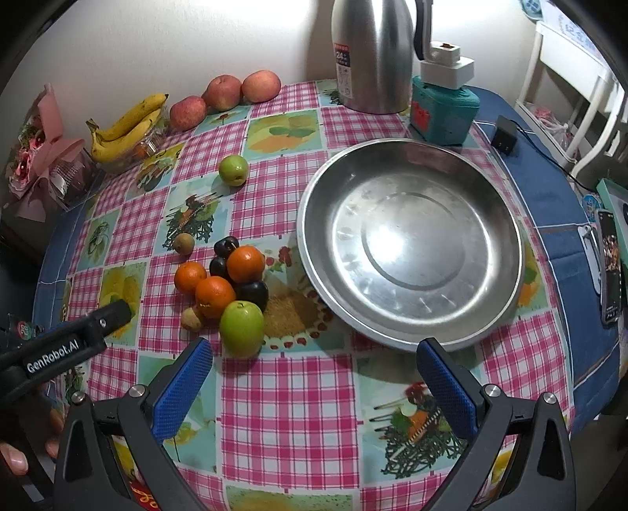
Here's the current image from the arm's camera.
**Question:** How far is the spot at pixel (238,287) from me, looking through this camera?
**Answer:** 21.5 centimeters

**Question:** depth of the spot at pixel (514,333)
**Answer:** 17.3 centimeters

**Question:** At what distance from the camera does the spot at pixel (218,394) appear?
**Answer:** 19.5 centimeters

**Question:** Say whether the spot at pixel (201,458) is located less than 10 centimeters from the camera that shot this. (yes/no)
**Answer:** no

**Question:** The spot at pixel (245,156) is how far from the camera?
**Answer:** 30.8 centimeters

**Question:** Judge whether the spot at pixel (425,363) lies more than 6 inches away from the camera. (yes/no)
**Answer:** no

